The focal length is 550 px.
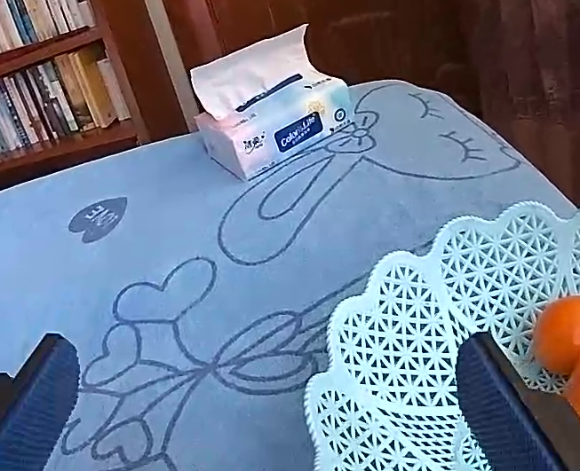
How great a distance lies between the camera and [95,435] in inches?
10.91

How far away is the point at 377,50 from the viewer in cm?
134.5

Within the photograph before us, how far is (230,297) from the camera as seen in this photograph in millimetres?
352

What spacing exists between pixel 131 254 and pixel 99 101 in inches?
39.53

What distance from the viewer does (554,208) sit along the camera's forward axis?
0.349 m

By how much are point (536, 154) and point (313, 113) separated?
69.4 centimetres

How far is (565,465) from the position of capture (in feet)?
0.237

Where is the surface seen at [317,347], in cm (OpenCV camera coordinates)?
(1.5, 6.2, 29.9)

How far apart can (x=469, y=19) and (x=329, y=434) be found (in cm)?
112.6

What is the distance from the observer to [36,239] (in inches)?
19.37

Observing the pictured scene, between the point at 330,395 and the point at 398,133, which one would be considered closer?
the point at 330,395

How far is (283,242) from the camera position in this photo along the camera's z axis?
386 millimetres

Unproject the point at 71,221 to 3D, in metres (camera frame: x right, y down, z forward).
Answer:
(-0.215, -0.012, 0.509)

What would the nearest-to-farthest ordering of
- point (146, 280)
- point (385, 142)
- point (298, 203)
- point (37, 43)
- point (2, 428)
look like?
1. point (2, 428)
2. point (146, 280)
3. point (298, 203)
4. point (385, 142)
5. point (37, 43)

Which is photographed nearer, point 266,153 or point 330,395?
point 330,395

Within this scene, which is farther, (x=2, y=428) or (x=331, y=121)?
(x=331, y=121)

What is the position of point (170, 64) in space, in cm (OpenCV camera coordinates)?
(-33.0, -47.2, 143.3)

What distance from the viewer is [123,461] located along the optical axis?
25.9 cm

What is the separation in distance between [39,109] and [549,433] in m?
1.531

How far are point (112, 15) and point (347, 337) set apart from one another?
1185mm

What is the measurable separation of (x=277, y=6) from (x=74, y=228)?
1.028 m

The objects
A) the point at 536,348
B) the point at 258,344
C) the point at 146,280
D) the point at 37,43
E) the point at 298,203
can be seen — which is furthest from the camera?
the point at 37,43

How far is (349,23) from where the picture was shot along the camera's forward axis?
1.321 metres
